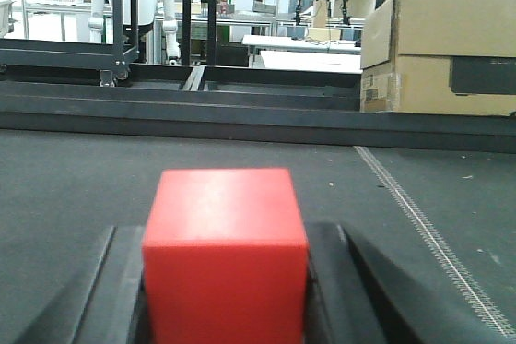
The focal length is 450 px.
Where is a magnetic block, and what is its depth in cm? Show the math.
Pixel: (226, 284)
Edges: (144, 267), (309, 267)
Apparent span = 309 - 144 = 165 px
True span ≈ 3.1 cm
Depth = focal length · true span / apparent span = 450 · 3.1 / 165 = 8.5 cm
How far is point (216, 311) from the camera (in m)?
0.090
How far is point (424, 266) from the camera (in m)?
0.589
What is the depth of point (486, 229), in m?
0.681
